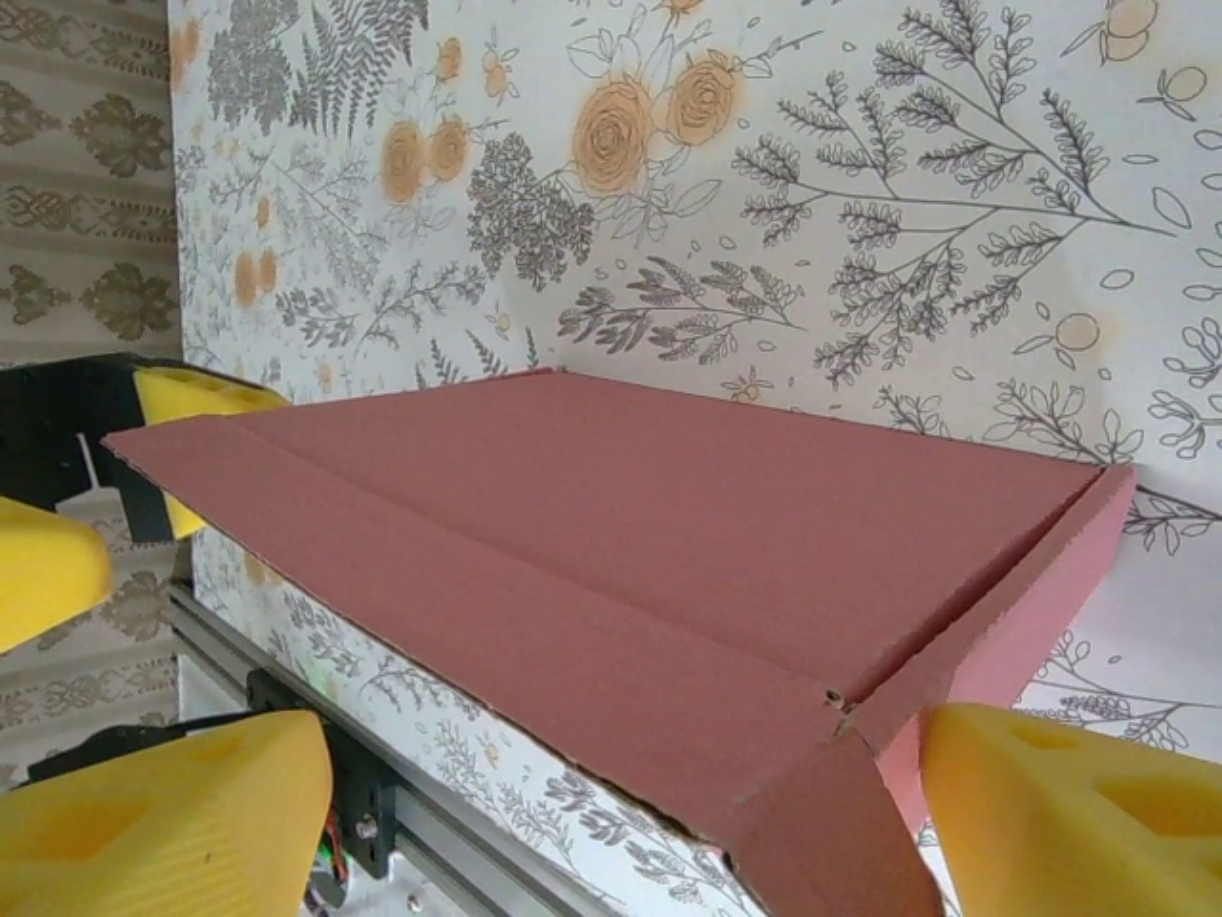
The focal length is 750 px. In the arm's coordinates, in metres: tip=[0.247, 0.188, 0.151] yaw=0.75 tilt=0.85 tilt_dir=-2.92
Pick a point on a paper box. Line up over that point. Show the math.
Paper box: pixel (718, 600)
Going straight down, the gripper lands at: (998, 568)
Error right in the picture ≈ -0.005 m
Error up in the picture ≈ 0.013 m (measured parallel to the ground, though from here the point appears below the landing spot)
Picture right, in the arm's axes = (cos(yaw), sin(yaw)) = (cos(0.75), sin(0.75)) = (0.732, 0.682)
Picture up, in the arm's axes = (-sin(yaw), cos(yaw)) = (-0.682, 0.732)
Move = error right × picture right + error up × picture up = -0.005 × (0.732, 0.682) + 0.013 × (-0.682, 0.732) = (-0.013, 0.006) m
Goal = tip + move = (0.247, 0.188) + (-0.013, 0.006) = (0.234, 0.194) m
Length of the move = √((-0.013)² + 0.006²) = 0.014 m
Lined up before the move (within 0.02 m)? 0.014 < 0.02, so yes
